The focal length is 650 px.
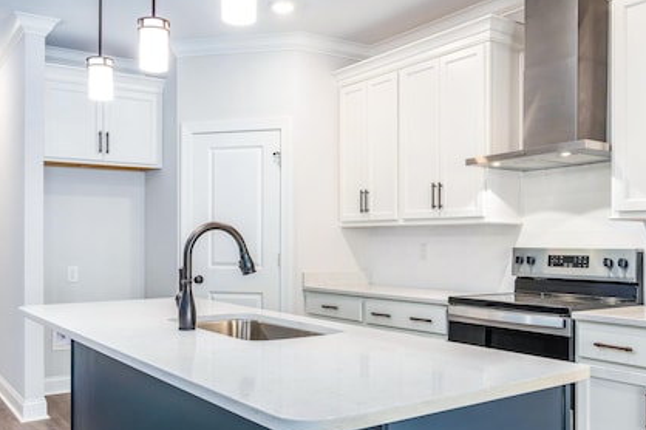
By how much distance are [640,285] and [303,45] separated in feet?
8.87

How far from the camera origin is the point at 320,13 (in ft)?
13.7

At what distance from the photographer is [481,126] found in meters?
3.66

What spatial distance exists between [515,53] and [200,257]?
2501 mm

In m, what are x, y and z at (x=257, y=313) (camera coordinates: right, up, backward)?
(-0.28, -0.41, -2.72)

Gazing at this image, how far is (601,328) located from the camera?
108 inches

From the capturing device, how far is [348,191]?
4588mm

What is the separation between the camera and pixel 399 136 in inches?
165

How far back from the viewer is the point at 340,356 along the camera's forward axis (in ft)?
5.85

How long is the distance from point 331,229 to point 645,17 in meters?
2.44

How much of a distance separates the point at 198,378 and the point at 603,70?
265cm

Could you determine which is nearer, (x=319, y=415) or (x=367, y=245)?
(x=319, y=415)

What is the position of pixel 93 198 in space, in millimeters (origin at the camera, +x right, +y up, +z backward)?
(-1833, 127, -5174)

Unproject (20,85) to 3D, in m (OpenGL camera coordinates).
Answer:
(-2.02, 0.86, -4.35)

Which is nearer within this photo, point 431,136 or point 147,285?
point 431,136

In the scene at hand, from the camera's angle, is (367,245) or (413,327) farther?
(367,245)

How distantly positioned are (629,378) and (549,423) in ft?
3.94

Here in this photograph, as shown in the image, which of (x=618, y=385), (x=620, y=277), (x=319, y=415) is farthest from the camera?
(x=620, y=277)

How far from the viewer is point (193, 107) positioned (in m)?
4.76

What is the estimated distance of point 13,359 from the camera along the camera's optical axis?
178 inches

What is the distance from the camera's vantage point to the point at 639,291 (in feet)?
10.3

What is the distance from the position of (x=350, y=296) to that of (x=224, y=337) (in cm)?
216

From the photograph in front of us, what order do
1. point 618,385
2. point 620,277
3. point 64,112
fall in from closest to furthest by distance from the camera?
point 618,385 → point 620,277 → point 64,112
